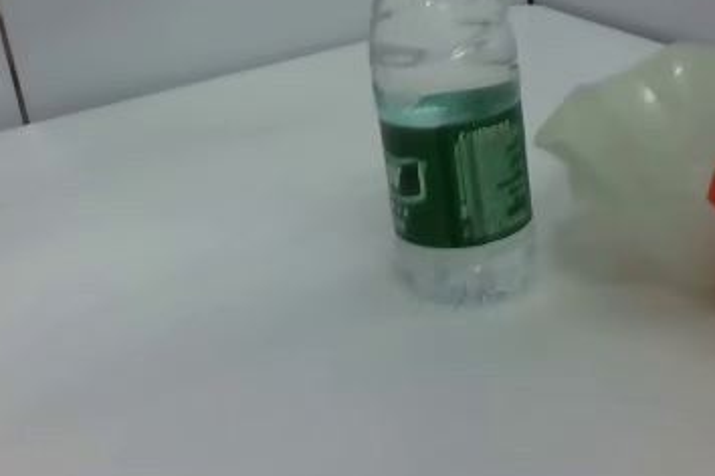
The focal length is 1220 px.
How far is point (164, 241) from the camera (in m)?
0.62
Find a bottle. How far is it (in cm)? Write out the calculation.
Pixel: (443, 45)
Opposite edges: (376, 93), (517, 75)
Apparent size = √((517 - 376)² + (93 - 75)²) = 142 px
True size ≈ 5.6 cm
Distance from the camera = focal length · true size / apparent size = 1220 · 5.6 / 142 = 48.1 cm
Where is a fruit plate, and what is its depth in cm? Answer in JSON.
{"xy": [641, 136], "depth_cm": 56.1}
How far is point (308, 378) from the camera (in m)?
0.47
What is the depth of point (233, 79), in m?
0.89
